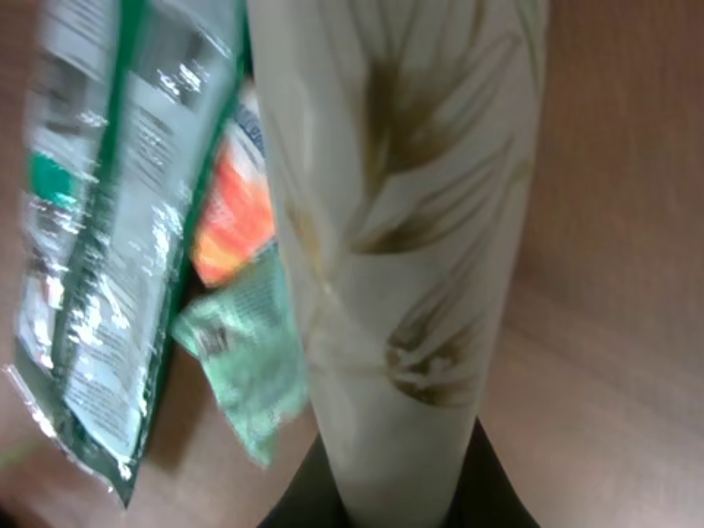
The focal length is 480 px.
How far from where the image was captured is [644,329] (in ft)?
0.515

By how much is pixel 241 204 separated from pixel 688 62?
0.162 meters

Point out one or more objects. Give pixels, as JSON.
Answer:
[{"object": "tube", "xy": [398, 220]}]

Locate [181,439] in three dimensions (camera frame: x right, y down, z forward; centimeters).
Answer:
(-9.7, 10.1, 28.1)

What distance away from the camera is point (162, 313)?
0.227 m

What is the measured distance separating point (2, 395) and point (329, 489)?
393 millimetres

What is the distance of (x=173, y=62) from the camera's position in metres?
0.190

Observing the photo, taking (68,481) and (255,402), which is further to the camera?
(68,481)

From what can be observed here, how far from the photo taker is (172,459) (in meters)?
0.289

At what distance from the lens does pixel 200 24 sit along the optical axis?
18.0cm

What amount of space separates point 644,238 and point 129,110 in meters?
0.208

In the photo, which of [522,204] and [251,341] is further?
[251,341]

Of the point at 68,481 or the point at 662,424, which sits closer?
the point at 662,424

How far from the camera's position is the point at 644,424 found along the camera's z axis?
0.163 m

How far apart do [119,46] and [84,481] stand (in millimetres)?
285

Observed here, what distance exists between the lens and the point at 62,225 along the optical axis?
0.829ft

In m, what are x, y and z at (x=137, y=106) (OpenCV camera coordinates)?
(-0.089, -0.066, 0.206)

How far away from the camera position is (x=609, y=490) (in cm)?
17.2
